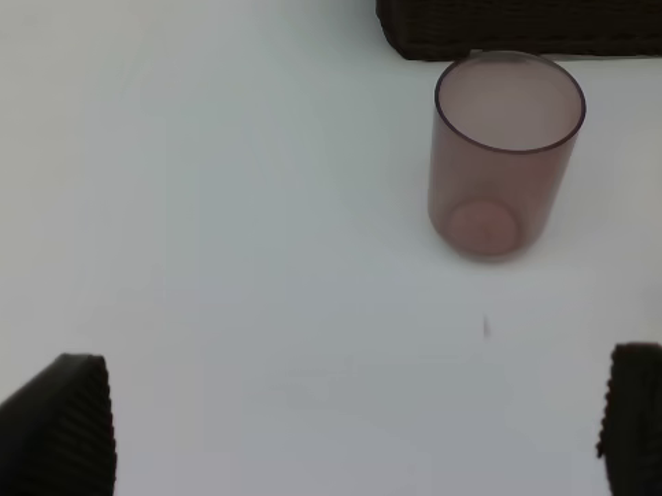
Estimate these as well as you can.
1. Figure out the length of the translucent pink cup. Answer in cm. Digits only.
10.3
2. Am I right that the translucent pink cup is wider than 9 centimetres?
no
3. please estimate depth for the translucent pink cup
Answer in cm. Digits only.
40.8
